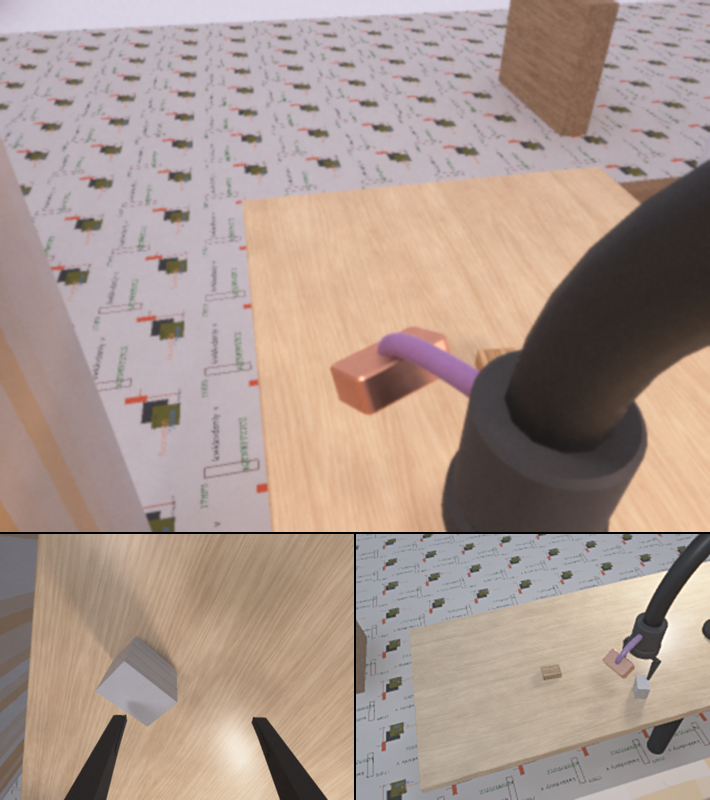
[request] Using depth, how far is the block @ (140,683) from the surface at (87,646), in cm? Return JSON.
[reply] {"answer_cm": 6.8}
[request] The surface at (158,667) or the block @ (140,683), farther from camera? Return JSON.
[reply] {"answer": "surface at (158,667)"}
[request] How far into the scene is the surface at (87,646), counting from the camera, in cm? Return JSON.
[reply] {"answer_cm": 17.0}
